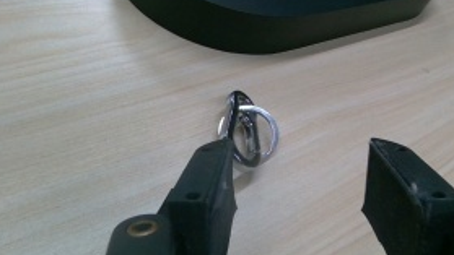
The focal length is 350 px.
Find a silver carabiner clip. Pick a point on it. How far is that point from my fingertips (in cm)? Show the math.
Where the fingertips would meet: at (299, 164), depth ≈ 11.2 cm
Silver carabiner clip: at (241, 116), depth ≈ 17.8 cm
Forward = object depth - fingertip depth = 17.8 - 11.2 = 6.6 cm
Right of the fingertips ≈ -2.3 cm
Down from the fingertips ≈ -2.1 cm
Straight-line distance = √(forward² + right² + down²) = √(6.6² + (-2.3)² + (-2.1)²) = 7.3 cm
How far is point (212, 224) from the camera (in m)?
0.075
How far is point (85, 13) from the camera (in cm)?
18.8
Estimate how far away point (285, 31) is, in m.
0.207
